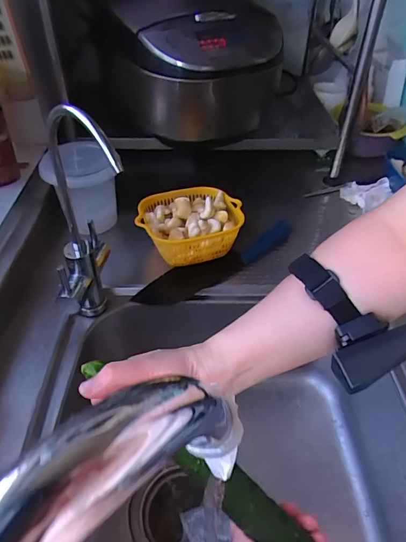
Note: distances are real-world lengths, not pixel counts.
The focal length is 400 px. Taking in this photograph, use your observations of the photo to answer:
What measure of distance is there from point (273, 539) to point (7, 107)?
725 millimetres

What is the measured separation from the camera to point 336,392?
24.53 inches

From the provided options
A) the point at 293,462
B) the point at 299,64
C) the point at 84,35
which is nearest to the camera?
the point at 293,462

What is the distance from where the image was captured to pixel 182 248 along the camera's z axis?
0.55 metres

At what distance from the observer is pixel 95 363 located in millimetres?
335

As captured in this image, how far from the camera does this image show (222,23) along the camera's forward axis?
0.62 m

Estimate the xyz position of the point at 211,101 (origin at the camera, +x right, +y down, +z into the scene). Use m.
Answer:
(0.015, -0.287, 0.678)

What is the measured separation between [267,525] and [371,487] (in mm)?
249

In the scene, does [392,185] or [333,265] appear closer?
[333,265]

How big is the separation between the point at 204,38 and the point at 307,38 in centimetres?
49.3

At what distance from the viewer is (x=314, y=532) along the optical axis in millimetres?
357

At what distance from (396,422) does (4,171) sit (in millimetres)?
635

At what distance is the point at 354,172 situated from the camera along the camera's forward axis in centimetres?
88.6

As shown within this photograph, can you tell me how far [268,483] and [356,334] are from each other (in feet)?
1.16

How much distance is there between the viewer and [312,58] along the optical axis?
955 millimetres

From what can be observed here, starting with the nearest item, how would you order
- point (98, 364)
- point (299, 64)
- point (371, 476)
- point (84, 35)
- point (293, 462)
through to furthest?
point (98, 364) < point (371, 476) < point (293, 462) < point (84, 35) < point (299, 64)

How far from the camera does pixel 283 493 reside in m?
0.55

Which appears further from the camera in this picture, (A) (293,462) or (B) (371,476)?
(A) (293,462)

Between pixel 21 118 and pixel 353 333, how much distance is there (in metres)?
0.66

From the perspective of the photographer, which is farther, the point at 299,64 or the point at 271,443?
the point at 299,64

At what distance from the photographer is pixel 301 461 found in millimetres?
586

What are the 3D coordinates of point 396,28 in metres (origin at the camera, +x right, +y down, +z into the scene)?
(0.466, -0.582, 0.962)

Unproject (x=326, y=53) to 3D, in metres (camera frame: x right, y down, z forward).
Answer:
(0.292, -0.512, 0.942)
